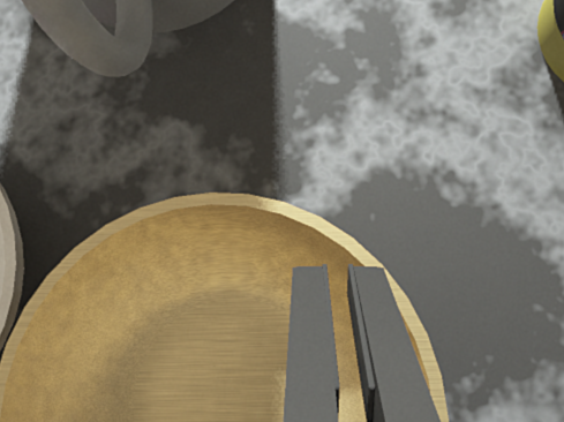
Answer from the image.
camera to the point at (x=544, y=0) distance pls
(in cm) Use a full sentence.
From where the picture was taken, the point at (x=544, y=0) is about 17.5 cm away.
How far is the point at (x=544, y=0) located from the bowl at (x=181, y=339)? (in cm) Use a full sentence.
The distance from the point at (x=544, y=0) to the bowl at (x=181, y=339) is 14.9 cm.
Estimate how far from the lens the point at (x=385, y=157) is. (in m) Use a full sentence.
The point at (x=385, y=157) is at a depth of 0.176 m.
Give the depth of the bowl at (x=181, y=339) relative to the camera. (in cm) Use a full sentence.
The camera sees the bowl at (x=181, y=339) at a depth of 17.0 cm.
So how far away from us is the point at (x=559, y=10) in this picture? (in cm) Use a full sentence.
The point at (x=559, y=10) sits 15.8 cm from the camera.
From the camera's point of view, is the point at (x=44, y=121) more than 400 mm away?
no
